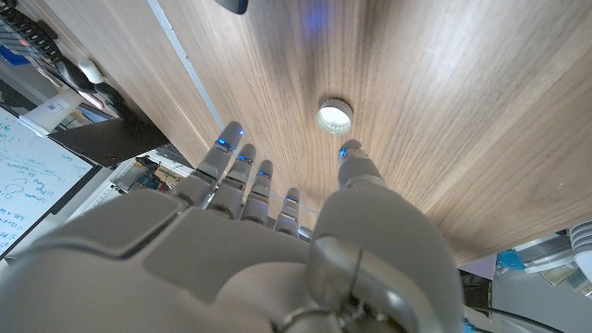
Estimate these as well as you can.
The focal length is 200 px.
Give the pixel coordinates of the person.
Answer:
I don't see any person in this image.
Any bottle cap in view? Answer yes or no.
Answer:
yes
